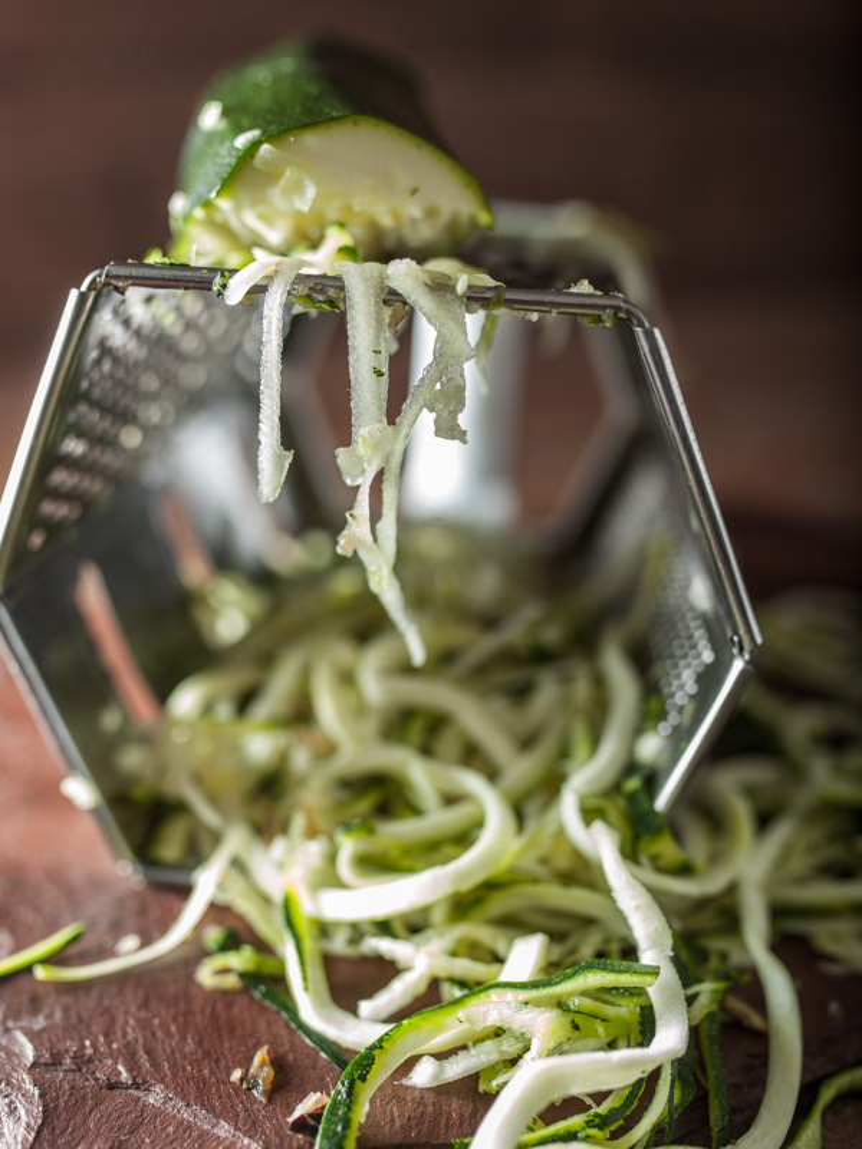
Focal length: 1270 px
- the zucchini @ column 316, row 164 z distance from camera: 198 mm
